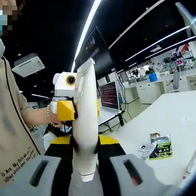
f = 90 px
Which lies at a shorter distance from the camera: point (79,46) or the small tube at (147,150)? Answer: The small tube at (147,150) is closer to the camera.
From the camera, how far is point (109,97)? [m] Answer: It's 0.77 m away.
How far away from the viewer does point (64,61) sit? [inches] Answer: Close to 121 in.
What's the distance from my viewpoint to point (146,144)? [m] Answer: 0.36 m from the camera.
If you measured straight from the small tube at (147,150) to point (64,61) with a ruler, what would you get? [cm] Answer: Somewhere around 364 cm.
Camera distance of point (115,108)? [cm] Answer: 69 cm, roughly.
